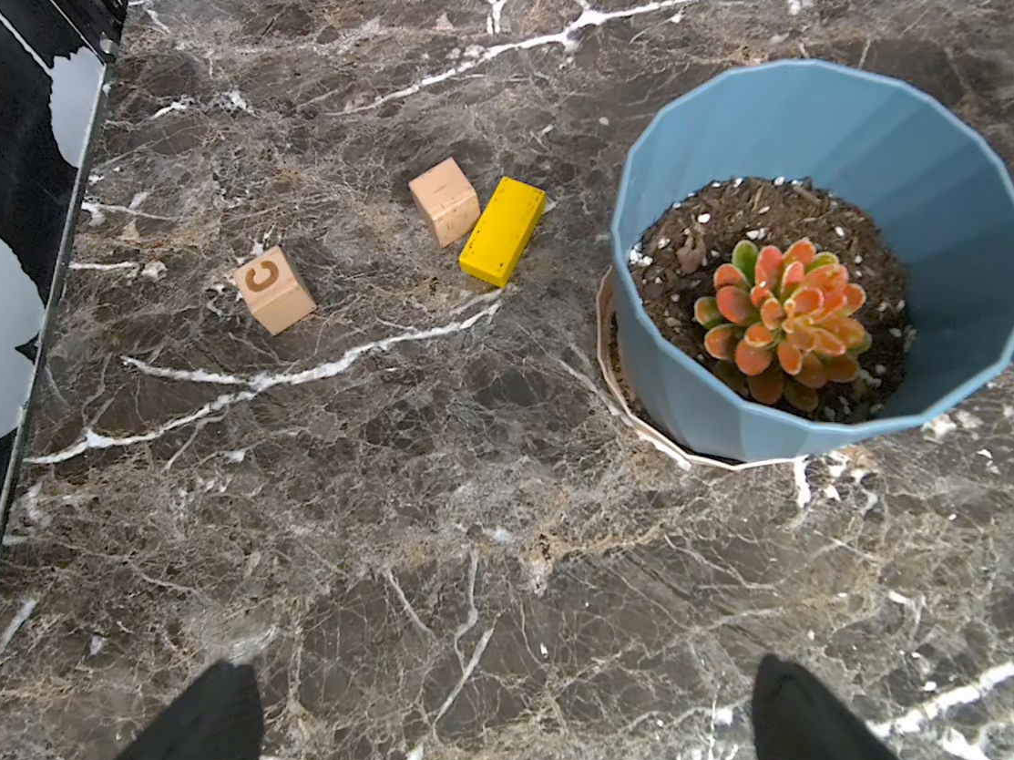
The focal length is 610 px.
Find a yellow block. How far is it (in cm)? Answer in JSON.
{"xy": [497, 241], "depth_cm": 35.1}
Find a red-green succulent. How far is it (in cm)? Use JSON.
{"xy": [783, 340], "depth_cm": 23.1}
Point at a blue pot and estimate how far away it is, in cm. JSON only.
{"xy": [832, 127], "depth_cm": 25.2}
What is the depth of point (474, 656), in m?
0.286
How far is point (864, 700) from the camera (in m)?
0.264
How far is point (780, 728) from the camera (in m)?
0.090
